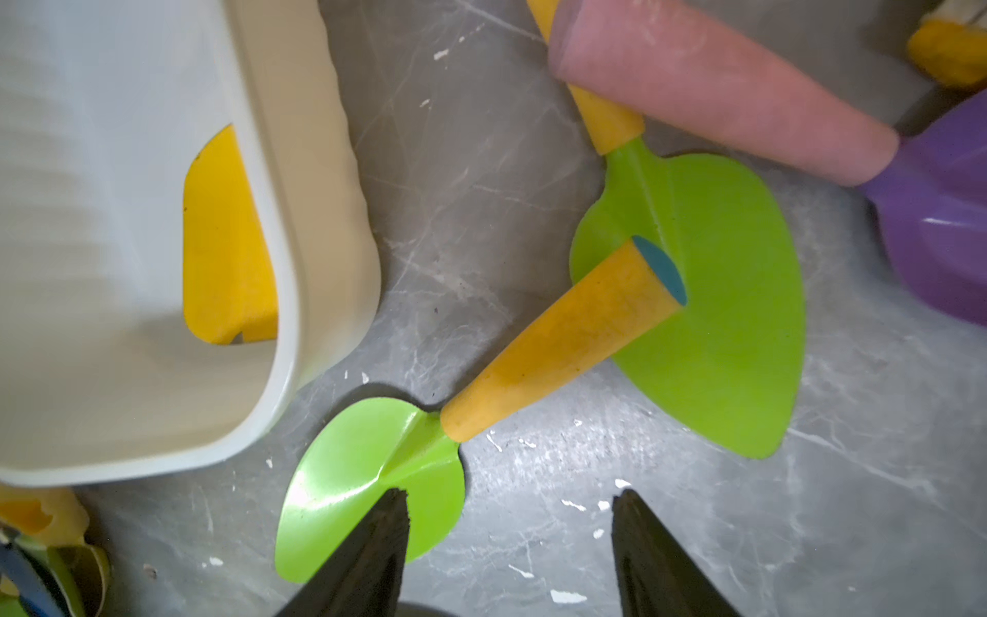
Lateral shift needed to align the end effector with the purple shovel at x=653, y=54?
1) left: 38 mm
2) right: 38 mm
2

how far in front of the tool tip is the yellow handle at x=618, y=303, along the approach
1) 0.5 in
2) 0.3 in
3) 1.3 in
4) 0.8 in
3

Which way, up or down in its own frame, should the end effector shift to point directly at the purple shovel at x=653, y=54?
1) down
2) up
2

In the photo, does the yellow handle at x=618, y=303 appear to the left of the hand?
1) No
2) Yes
1

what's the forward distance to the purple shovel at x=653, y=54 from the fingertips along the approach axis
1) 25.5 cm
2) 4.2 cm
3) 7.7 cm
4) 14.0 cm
2

